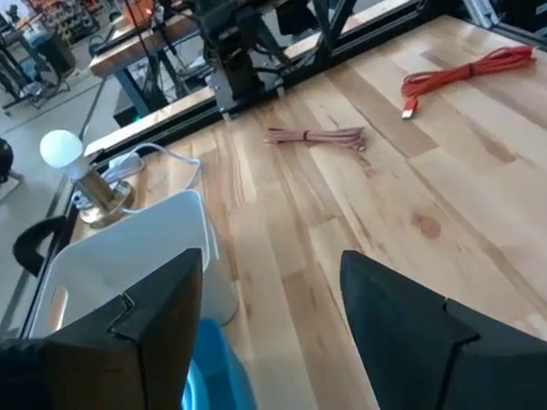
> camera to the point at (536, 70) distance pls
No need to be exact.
around 47 centimeters
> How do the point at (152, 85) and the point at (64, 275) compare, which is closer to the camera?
the point at (64, 275)
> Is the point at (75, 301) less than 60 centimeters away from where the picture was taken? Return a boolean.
true
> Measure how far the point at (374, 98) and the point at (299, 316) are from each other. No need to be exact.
around 36 centimeters
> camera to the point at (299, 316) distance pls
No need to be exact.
around 35 centimeters
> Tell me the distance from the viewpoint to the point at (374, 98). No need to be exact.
around 56 centimeters
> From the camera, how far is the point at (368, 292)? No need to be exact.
around 9 centimeters
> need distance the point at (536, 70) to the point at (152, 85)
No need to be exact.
around 171 centimeters
